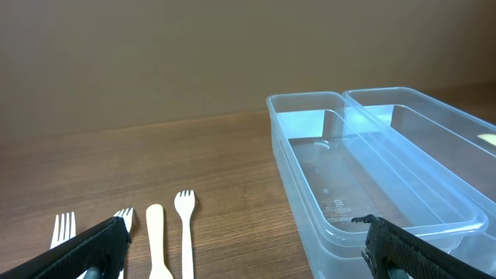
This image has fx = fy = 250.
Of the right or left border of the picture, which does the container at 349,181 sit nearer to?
right
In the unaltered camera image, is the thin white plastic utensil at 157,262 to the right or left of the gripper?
left
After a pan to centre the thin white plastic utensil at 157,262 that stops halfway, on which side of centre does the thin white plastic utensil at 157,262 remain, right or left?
left
